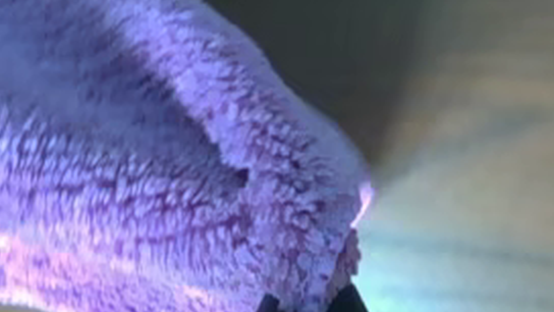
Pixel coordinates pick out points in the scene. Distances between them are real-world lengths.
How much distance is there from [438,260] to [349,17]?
11.8 centimetres

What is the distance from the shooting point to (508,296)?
29.3 cm

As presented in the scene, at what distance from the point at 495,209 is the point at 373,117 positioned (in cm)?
6.7

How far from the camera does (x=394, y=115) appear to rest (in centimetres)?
30.1

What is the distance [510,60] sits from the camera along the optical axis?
0.930ft

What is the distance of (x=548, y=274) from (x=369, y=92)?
0.111m

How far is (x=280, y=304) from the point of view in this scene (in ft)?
0.285

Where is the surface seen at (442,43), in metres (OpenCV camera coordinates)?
(0.075, -0.050, 0.291)

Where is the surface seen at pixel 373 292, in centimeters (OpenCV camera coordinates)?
(4.5, 6.2, 31.1)

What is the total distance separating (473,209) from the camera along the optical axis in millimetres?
294

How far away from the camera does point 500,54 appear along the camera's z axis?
28.5 centimetres

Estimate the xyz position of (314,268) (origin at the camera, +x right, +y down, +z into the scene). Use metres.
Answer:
(0.005, 0.015, 0.091)

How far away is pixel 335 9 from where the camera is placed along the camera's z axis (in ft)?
0.999

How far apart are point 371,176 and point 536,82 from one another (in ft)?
0.275

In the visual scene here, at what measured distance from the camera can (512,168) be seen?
28.8 centimetres

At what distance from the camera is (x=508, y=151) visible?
0.943 ft
